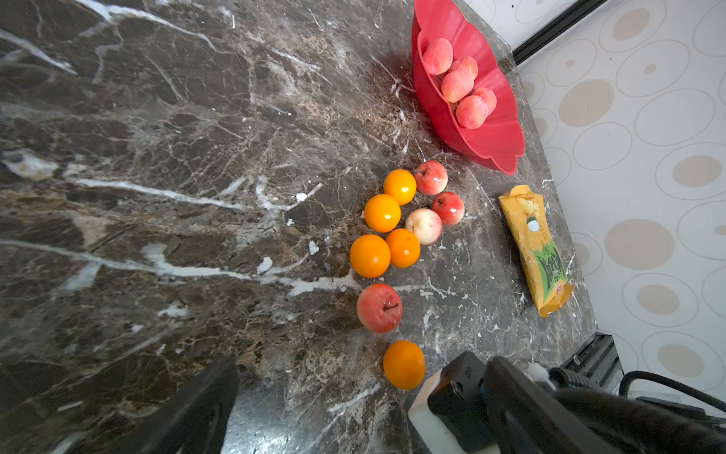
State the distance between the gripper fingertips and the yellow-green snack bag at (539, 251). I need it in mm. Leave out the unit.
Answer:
423
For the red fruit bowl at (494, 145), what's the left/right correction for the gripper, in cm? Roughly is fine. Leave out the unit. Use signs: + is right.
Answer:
22
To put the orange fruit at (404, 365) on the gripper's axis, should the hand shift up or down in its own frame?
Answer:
down
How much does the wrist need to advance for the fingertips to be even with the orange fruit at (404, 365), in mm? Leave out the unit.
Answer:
64
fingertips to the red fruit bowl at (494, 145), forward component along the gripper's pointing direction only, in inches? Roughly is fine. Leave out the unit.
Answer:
14
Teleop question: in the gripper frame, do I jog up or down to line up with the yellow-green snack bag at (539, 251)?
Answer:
down
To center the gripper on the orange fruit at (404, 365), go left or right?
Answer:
right
